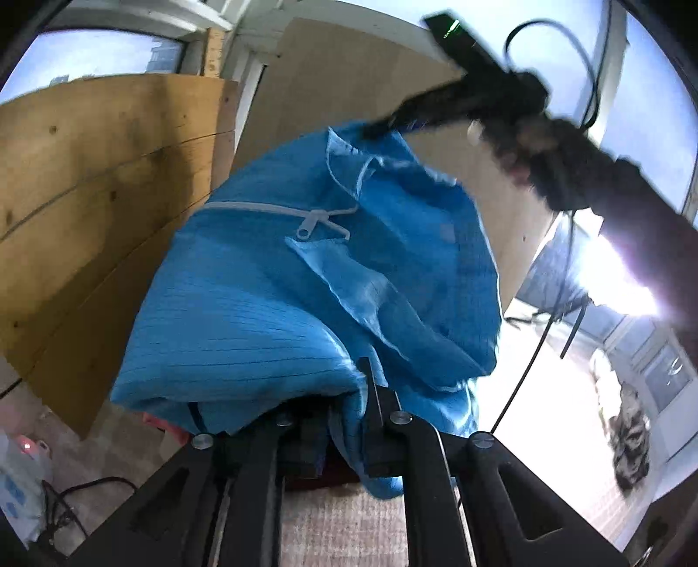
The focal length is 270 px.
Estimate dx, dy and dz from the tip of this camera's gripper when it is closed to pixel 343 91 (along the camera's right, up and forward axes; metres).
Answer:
(-0.002, 0.253, 0.100)

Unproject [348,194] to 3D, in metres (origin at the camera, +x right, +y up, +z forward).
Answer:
(0.002, 0.051, 0.132)

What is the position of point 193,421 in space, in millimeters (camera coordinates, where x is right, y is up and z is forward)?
(-54, -46, 75)

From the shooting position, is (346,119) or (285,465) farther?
(346,119)

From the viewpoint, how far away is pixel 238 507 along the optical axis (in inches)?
1.55

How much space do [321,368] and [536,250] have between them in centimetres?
42.6

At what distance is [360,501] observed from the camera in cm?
16.7

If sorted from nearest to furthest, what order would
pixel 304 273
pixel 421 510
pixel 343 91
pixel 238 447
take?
pixel 421 510 < pixel 238 447 < pixel 304 273 < pixel 343 91

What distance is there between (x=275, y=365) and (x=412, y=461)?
0.045 meters

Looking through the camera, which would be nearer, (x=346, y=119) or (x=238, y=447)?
(x=238, y=447)

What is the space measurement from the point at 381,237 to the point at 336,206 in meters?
0.030

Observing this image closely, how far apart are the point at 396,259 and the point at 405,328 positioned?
0.042 m

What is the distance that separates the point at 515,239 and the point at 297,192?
0.349 meters

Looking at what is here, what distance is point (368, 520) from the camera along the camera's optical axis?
0.509ft

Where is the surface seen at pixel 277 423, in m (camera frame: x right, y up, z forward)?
(-0.020, -0.038, 0.070)

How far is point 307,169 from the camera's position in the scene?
132 mm

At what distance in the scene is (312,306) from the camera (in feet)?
0.360

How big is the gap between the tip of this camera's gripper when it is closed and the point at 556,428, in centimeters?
42.7

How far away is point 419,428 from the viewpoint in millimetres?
65

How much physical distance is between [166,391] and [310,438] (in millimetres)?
47

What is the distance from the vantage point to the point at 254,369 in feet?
0.232

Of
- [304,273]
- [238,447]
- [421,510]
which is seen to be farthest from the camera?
[304,273]

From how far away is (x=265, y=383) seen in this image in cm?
7.0

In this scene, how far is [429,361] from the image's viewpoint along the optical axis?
119mm

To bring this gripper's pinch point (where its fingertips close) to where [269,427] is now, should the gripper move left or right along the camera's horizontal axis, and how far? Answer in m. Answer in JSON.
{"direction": "left", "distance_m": 0.022}

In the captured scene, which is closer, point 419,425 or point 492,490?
point 492,490

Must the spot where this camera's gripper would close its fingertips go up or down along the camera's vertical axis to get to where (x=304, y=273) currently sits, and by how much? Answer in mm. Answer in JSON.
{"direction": "up", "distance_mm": 43}
